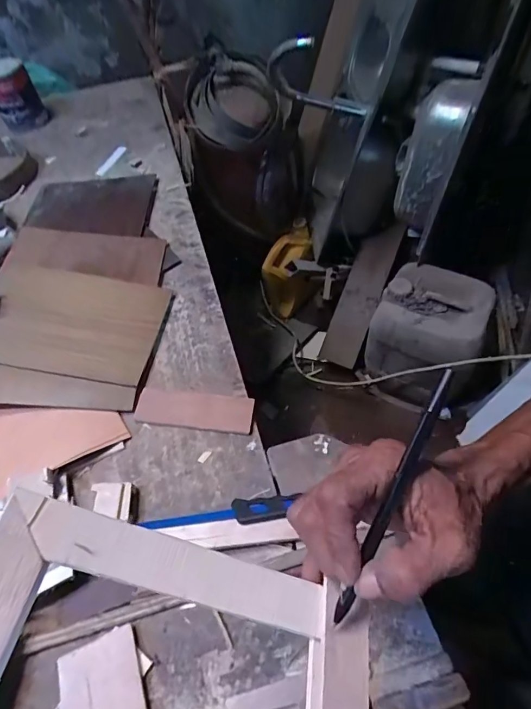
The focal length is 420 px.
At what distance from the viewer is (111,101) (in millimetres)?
1077

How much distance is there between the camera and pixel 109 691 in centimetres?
40.2

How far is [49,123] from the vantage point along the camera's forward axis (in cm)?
104.7

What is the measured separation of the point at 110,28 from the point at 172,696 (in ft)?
6.297

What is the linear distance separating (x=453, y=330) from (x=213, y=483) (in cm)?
80.5

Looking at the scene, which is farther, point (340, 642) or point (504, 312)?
point (504, 312)

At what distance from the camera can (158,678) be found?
16.16 inches

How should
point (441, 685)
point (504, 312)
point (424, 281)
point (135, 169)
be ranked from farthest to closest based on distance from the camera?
point (504, 312), point (424, 281), point (135, 169), point (441, 685)

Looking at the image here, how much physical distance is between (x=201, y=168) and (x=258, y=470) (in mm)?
966

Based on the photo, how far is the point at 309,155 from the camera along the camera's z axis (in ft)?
4.228

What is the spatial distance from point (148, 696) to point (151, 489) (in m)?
0.205

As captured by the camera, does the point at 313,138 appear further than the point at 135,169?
Yes

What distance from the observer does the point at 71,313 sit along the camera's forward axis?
2.149 ft

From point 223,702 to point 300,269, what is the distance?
3.598 ft

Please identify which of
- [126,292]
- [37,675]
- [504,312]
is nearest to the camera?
[37,675]

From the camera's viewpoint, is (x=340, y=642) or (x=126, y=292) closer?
(x=340, y=642)

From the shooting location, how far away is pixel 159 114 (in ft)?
3.580

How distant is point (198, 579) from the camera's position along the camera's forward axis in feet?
0.731

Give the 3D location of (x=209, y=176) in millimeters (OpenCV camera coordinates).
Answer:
(-165, -521, 1224)

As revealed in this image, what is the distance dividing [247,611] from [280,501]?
27.9 cm

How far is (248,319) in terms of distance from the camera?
1556mm

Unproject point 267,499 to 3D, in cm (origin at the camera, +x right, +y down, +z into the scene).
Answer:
(0.2, 17.4, 50.2)

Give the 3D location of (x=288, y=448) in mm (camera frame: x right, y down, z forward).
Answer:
(30, 122, 543)
